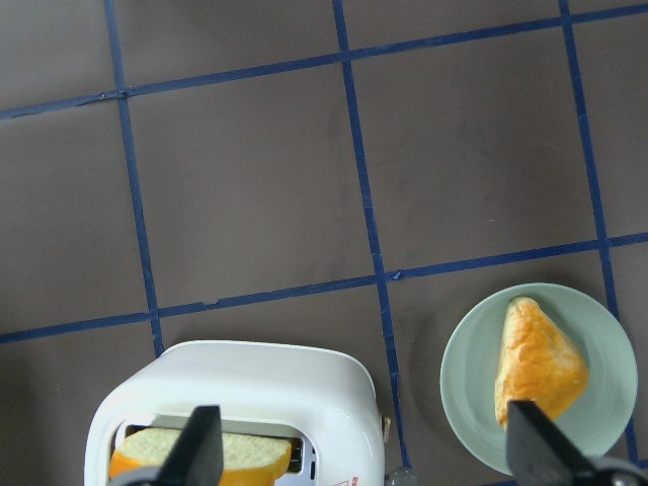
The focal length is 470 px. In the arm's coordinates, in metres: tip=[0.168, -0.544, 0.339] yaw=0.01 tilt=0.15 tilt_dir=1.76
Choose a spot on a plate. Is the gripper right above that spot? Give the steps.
Plate: at (594, 422)
Where the gripper would land: (347, 314)
Error right in the picture ≈ 0.258 m
Error up in the picture ≈ -0.117 m
Picture right, in the arm's axes = (cos(yaw), sin(yaw)) = (cos(0.01), sin(0.01)) = (1.000, 0.010)
Picture up, in the arm's axes = (-sin(yaw), cos(yaw)) = (-0.010, 1.000)
Move = error right · picture right + error up · picture up = 0.258 · (1.000, 0.010) + (-0.117) · (-0.010, 1.000) = (0.259, -0.114) m
New position = tip + move = (0.168, -0.544) + (0.259, -0.114) = (0.427, -0.658) m
Distance to move = √(0.259² + (-0.114)²) = 0.283 m
Lined up (within 0.02 m)? 0.283 ≥ 0.02, so no
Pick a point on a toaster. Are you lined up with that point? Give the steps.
Toaster: at (305, 395)
Where the gripper would land: (347, 314)
Error right in the picture ≈ -0.034 m
Error up in the picture ≈ -0.045 m
Picture right, in the arm's axes = (cos(yaw), sin(yaw)) = (cos(0.01), sin(0.01)) = (1.000, 0.010)
Picture up, in the arm's axes = (-sin(yaw), cos(yaw)) = (-0.010, 1.000)
Move = error right · picture right + error up · picture up = -0.034 · (1.000, 0.010) + (-0.045) · (-0.010, 1.000) = (-0.034, -0.045) m
New position = tip + move = (0.168, -0.544) + (-0.034, -0.045) = (0.134, -0.589) m
Distance to move = √((-0.034)² + (-0.045)²) = 0.056 m
Lined up (within 0.02 m)? 0.056 ≥ 0.02, so no
